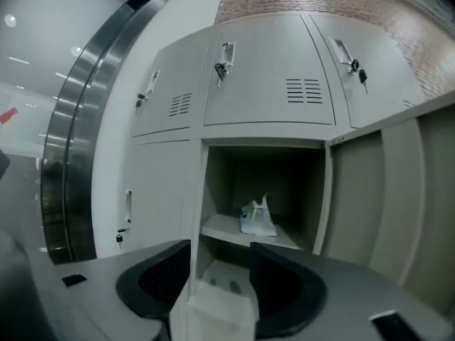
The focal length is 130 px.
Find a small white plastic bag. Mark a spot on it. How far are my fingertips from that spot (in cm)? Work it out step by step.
Where the fingertips would meet: pixel (216, 240), depth ~ 10.7 cm
Small white plastic bag: pixel (257, 217), depth ~ 32.2 cm
Forward = object depth - fingertip depth = 32.2 - 10.7 = 21.5 cm
Right of the fingertips ~ 9.5 cm
Down from the fingertips ~ 4.4 cm
Total distance = sqrt(forward**2 + right**2 + down**2) = sqrt(21.5**2 + 9.5**2 + 4.4**2) = 23.9 cm
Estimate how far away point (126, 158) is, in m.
0.384
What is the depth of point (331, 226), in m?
0.169
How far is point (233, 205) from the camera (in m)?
0.618
